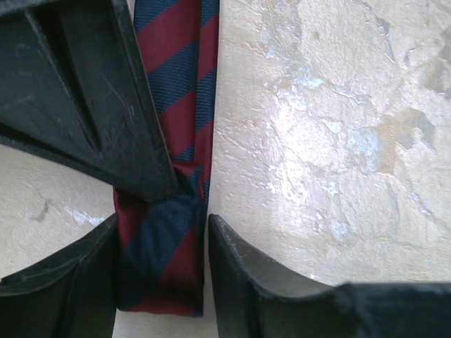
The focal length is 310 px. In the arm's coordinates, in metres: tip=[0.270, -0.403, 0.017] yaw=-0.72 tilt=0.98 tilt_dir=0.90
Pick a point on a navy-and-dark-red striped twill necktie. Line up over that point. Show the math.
Navy-and-dark-red striped twill necktie: pixel (160, 225)
Where the gripper would land: (167, 220)
Offset right in the picture ≈ 0.000 m
Offset up in the picture ≈ -0.001 m
Picture right, in the arm's axes = (cos(yaw), sin(yaw)) = (cos(-0.72), sin(-0.72)) = (0.752, -0.659)
Picture up, in the arm's axes = (-sin(yaw), cos(yaw)) = (0.659, 0.752)
Move = offset right × picture right + offset up × picture up = 0.000 × (0.752, -0.659) + (-0.001) × (0.659, 0.752) = (-0.001, -0.001) m
New position = tip + move = (0.270, -0.403) + (-0.001, -0.001) = (0.269, -0.404) m
Distance to move = √((-0.001)² + (-0.001)²) = 0.001 m
Already lined up (within 0.02 m)? 0.001 < 0.02, so yes
